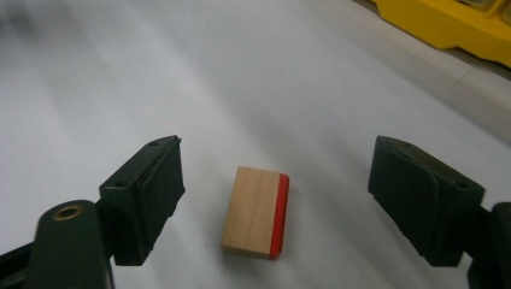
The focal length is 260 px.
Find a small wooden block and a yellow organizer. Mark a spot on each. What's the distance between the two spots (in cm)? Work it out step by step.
Small wooden block: pixel (252, 237), depth ≈ 10.3 cm
Yellow organizer: pixel (450, 23), depth ≈ 16.4 cm
Offset in the image plane ≈ 16.8 cm
Depth offset = 16.4 - 10.3 = 6.1 cm
Distance = sqrt(offset in the image plane^2 + depth offset^2) = sqrt(16.8^2 + 6.1^2) = 17.9 cm
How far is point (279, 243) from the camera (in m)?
0.103
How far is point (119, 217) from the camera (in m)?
0.065
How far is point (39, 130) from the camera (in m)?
0.149
